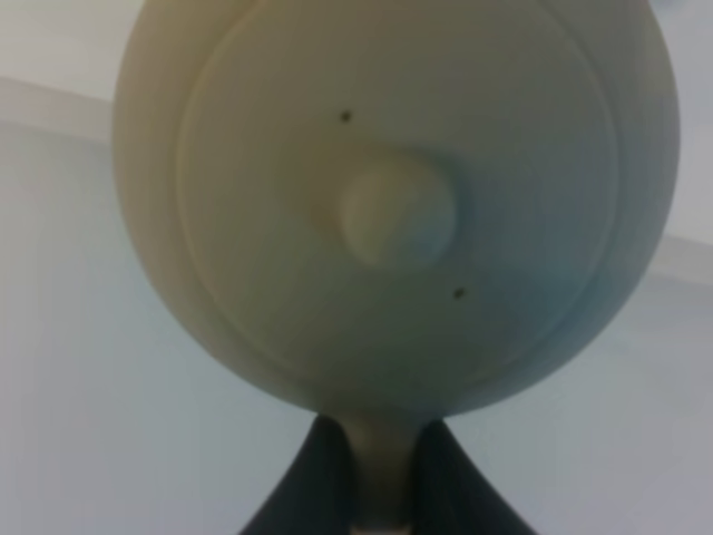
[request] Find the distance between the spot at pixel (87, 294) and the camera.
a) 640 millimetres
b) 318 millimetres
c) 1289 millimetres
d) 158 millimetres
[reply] b
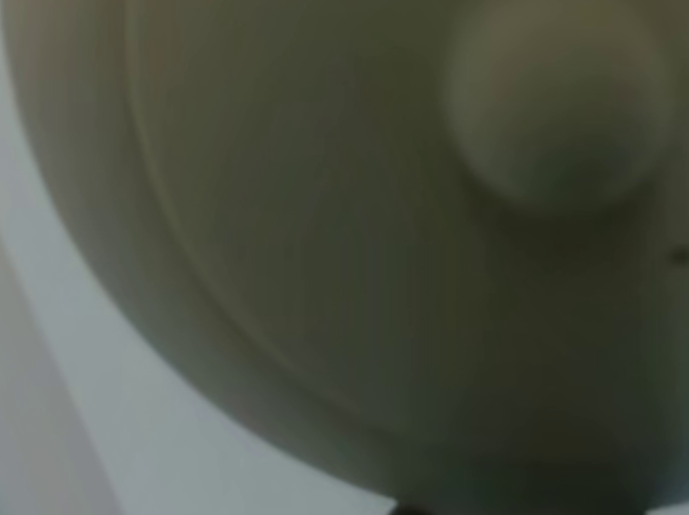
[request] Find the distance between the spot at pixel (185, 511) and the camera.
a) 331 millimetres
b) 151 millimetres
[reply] a
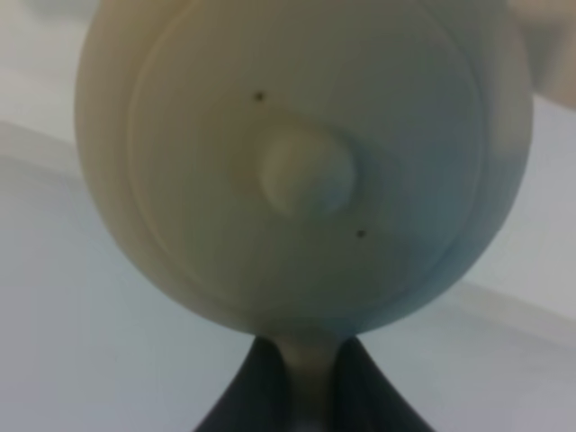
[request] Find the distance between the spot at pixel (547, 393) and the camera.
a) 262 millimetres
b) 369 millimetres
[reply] b
